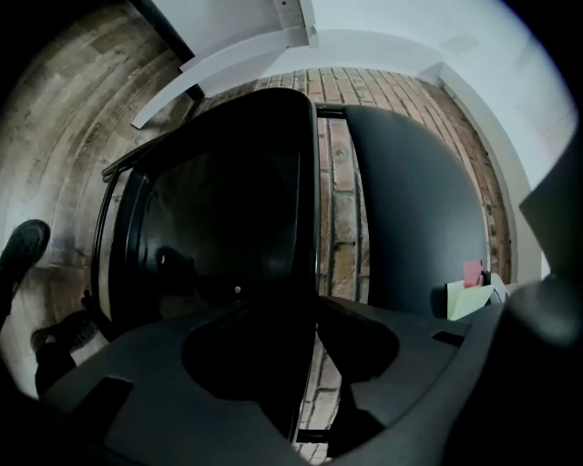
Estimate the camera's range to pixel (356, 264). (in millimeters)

256 mm or so.

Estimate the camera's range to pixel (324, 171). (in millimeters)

304 mm or so.

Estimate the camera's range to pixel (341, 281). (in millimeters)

256 mm or so.

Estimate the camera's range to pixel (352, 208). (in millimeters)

277 mm or so.

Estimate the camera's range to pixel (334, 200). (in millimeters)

287 mm or so.

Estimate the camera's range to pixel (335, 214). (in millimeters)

282 mm or so.

